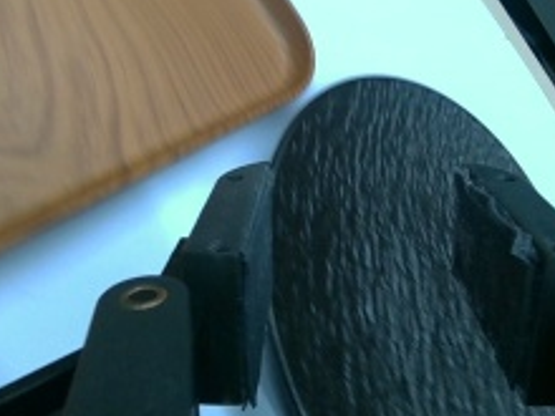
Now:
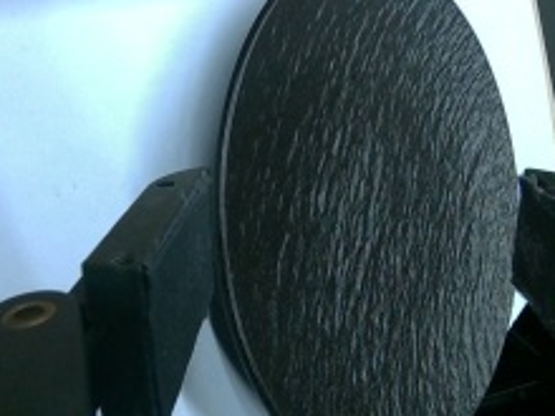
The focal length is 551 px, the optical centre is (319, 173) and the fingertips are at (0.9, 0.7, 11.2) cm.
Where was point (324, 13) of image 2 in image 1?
[320, 153]
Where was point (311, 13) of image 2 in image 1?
[309, 159]
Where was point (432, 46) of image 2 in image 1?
[428, 134]
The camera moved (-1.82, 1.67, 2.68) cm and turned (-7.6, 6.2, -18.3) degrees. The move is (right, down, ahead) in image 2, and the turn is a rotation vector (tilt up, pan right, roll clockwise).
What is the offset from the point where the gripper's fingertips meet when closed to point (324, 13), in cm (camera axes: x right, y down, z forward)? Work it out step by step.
Match in image 1: (320, 153)
Lens distortion: small
Without the rotation = (320, 153) rotated by (7.6, -6.2, 18.3) degrees = (279, 72)
Parallax in y = 72 − 13 = 59 px
Pixels from centre = 72 − 173 = -101 px
Depth = (focal length × move down − pixels from centre × move ahead) / parallax = (551 × 1.67 − (-101) × 2.68) / 59 = (920.17 − (-270.68)) / 59 = 1190.85 / 59 = 20.2 cm
Right of the camera = (x − centre x) × depth / focal length = (324 − 319) × 20.2 / 551 = 0.2 cm
Down from the camera = (y − centre y) × depth / focal length = (13 − 173) × 20.2 / 551 = -5.9 cm
Offset = (right, down, depth) − fingertips = (0.2, -5.9, 20.2) − (0.9, 0.7, 11.2) = (-0.7, -6.6, 9.0) cm
Between the fingers? no
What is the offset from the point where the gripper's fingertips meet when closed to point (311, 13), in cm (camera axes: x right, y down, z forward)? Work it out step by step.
Match in image 1: (309, 159)
Lens distortion: small
Without the rotation = (309, 159) rotated by (7.6, -6.2, 18.3) degrees = (266, 74)
Parallax in y = 74 − 13 = 61 px
Pixels from centre = 74 − 173 = -99 px
Depth = (focal length × move down − pixels from centre × move ahead) / parallax = (551 × 1.67 − (-99) × 2.68) / 61 = (920.17 − (-265.32)) / 61 = 1185.49 / 61 = 19.4 cm
Right of the camera = (x − centre x) × depth / focal length = (311 − 319) × 19.4 / 551 = -0.3 cm
Down from the camera = (y − centre y) × depth / focal length = (13 − 173) × 19.4 / 551 = -5.6 cm
Offset = (right, down, depth) − fingertips = (-0.3, -5.6, 19.4) − (0.9, 0.7, 11.2) = (-1.2, -6.3, 8.2) cm
Between the fingers? no
